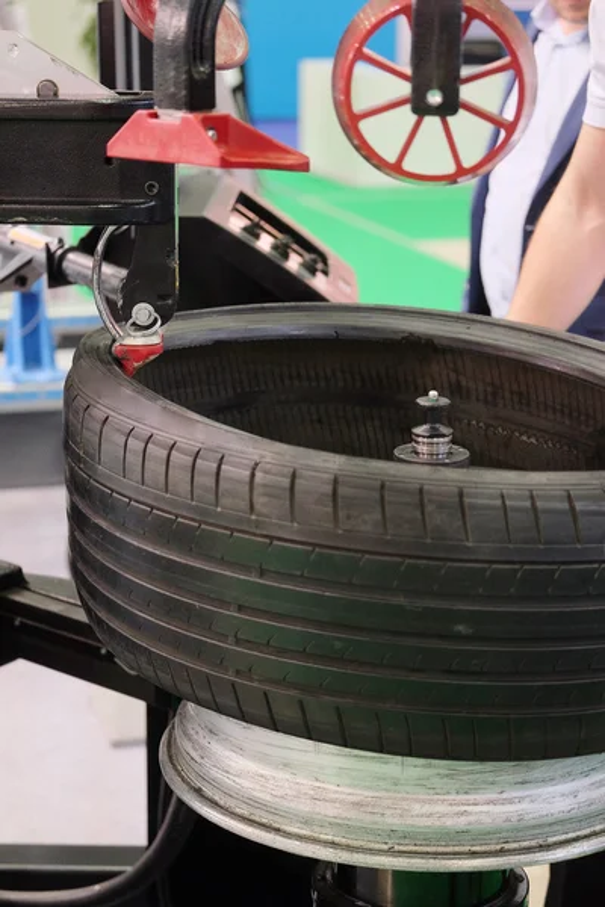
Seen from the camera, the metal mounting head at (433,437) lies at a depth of 6.9 ft.
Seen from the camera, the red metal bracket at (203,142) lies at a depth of 5.6 ft.
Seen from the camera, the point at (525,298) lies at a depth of 10.0 ft.
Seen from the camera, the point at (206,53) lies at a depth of 5.8 ft.
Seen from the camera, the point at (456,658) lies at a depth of 5.8 ft.
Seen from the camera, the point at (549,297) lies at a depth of 10.0 ft.
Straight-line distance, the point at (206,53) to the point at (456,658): 2.0 ft.
